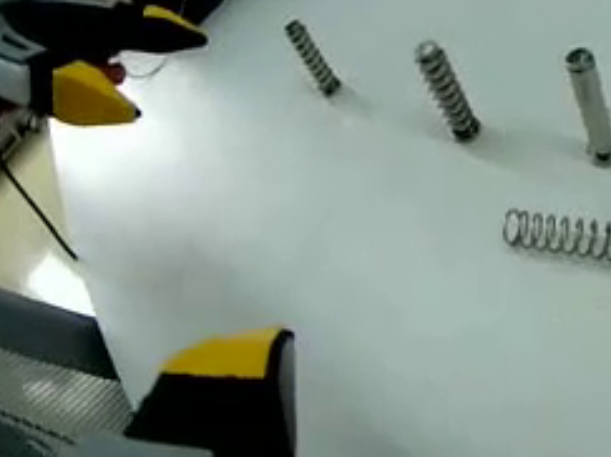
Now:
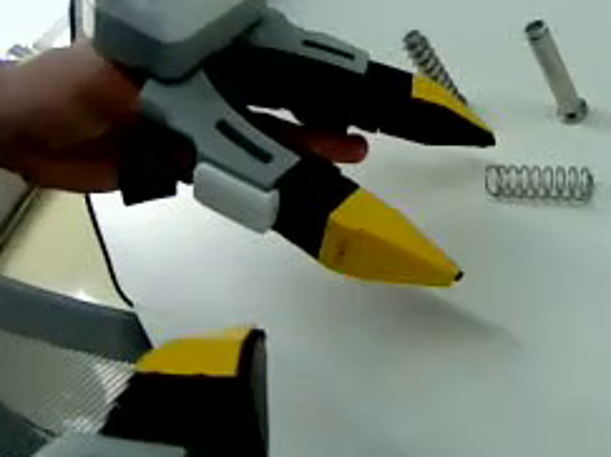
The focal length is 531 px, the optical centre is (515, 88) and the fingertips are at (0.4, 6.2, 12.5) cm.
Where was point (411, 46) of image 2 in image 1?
[424, 59]
